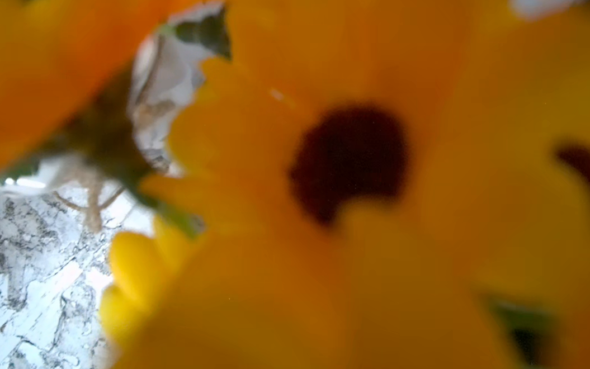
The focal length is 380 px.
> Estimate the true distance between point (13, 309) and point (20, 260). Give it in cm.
roughly 2.3cm
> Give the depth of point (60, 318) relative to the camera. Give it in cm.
roughly 17.6cm
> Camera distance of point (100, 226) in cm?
roughly 17.2cm
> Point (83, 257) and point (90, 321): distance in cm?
roughly 3.0cm
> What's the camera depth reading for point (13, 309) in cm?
roughly 17.3cm
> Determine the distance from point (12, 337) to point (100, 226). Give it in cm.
roughly 6.9cm
